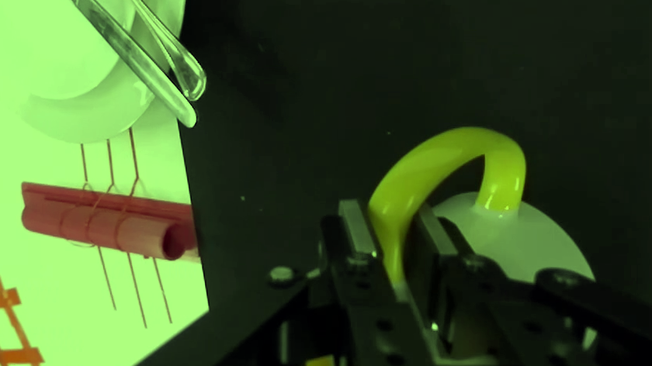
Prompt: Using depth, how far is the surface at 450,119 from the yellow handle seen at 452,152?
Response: The yellow handle seen at 452,152 lies at a distance from the surface at 450,119 of about 9.0 centimeters.

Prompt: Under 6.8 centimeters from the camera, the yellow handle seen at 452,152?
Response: no

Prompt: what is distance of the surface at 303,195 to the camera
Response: Looking through the camera, the surface at 303,195 is about 30.1 centimeters away.

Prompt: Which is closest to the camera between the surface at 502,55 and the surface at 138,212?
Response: Of the surface at 502,55 and the surface at 138,212, the lower depth value goes to the surface at 502,55.

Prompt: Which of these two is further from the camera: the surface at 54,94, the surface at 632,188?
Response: Between the surface at 54,94 and the surface at 632,188, the more distant from the lens is the surface at 54,94.

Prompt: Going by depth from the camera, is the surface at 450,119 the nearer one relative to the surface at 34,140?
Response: yes

